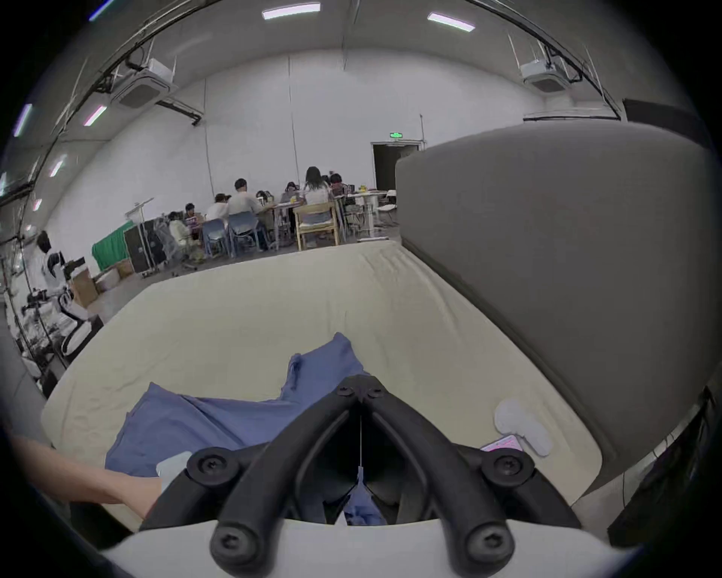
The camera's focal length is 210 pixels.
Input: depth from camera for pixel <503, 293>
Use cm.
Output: About 47.2 centimetres
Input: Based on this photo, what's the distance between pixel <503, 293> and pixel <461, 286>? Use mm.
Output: About 214 millimetres
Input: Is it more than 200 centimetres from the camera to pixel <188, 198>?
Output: Yes
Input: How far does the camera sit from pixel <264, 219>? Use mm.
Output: About 3206 millimetres
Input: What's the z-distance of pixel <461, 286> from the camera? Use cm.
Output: About 68.5 centimetres
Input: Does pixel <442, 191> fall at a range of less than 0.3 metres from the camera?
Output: No
